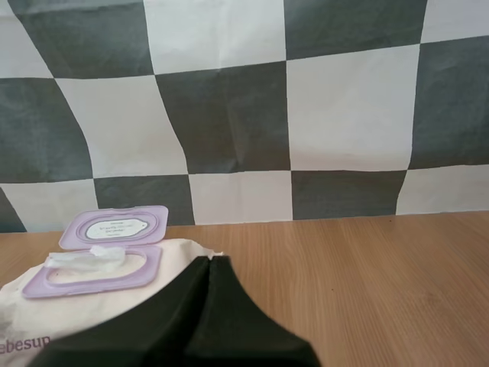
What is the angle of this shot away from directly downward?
Roughly 66 deg.
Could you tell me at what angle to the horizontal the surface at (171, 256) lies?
Roughly 11 deg.
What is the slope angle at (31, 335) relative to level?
Roughly 46 deg.
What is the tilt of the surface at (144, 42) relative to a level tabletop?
Roughly 85 deg.
